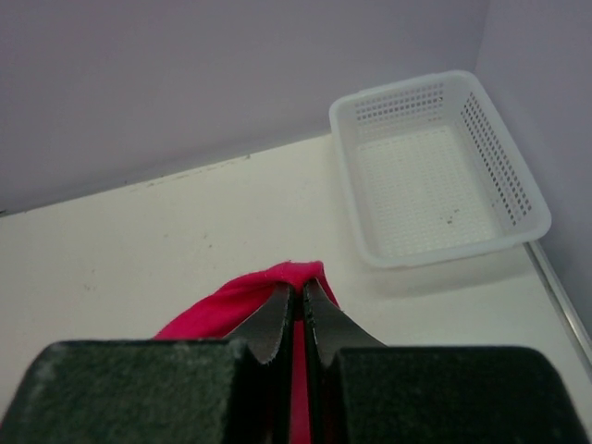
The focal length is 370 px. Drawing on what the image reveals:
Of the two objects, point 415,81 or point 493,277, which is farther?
point 415,81

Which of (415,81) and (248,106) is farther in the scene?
(248,106)

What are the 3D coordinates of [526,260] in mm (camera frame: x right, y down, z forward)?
(349, 51, 564)

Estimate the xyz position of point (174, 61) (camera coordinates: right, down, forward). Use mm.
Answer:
(-224, -289, 626)

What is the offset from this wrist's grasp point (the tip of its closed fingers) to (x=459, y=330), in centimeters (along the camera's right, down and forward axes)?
(23.2, 13.4, 38.6)

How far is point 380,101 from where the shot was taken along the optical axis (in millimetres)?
672

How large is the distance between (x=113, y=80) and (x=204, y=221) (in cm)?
30.1

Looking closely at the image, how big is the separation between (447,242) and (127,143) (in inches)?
26.21

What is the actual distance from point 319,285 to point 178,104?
675 mm

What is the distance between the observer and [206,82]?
0.670m

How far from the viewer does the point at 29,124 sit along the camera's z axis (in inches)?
27.40

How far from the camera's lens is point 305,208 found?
2.289ft

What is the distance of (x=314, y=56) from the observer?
65.2 centimetres

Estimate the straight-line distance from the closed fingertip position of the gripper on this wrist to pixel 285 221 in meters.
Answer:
0.546

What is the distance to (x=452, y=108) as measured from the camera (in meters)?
0.683

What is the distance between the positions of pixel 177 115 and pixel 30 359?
0.537 meters

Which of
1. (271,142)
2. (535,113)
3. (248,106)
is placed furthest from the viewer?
(271,142)

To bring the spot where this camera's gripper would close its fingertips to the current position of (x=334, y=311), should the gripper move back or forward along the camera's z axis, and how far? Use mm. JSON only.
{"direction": "back", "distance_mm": 49}

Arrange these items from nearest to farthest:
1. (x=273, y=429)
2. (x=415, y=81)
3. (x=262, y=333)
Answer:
(x=273, y=429), (x=262, y=333), (x=415, y=81)

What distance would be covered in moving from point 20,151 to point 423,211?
818mm

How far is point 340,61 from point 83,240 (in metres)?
0.648

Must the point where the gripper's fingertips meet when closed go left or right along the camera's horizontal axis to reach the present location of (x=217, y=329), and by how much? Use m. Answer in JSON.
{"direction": "left", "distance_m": 0.031}

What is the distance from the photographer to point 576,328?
1.688ft

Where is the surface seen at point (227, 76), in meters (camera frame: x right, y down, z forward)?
(-0.140, -0.277, 0.663)

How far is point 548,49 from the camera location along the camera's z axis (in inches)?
19.36

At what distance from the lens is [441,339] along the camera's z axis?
536mm

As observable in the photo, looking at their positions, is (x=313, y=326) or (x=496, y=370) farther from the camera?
(x=313, y=326)
